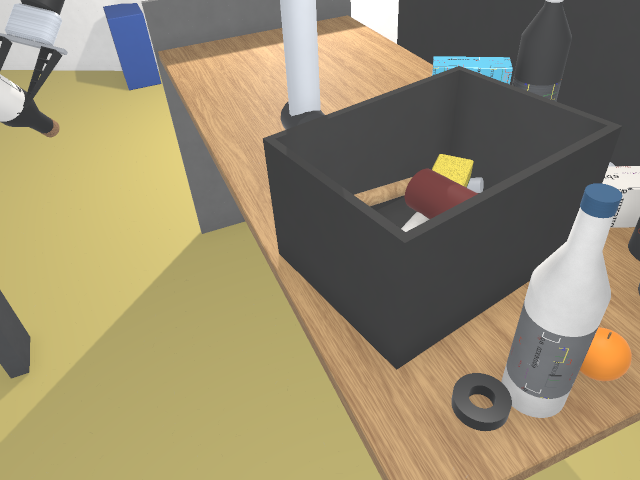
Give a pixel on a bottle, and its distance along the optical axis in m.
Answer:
(562,310), 0.504 m

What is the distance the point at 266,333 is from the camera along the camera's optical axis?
174.9 cm

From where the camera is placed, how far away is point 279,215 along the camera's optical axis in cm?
80.4

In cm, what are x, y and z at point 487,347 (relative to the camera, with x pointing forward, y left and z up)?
(70.1, -22.9, -14.7)

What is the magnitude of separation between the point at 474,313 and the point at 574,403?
0.554 ft

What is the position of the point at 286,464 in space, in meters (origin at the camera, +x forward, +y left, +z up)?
(1.391, 0.091, -0.608)

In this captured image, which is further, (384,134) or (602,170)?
(384,134)

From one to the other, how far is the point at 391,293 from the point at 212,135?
76.8 cm

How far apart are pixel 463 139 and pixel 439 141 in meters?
0.043

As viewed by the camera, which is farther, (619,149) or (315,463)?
(315,463)

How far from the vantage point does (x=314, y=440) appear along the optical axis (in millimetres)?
1440

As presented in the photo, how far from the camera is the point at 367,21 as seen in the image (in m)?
3.243

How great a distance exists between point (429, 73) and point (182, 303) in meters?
1.159

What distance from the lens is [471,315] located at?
28.86 inches

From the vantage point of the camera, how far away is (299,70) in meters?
0.868

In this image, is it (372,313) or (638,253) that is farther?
(638,253)

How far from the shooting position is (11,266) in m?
2.097

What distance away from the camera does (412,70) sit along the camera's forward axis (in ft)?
4.783
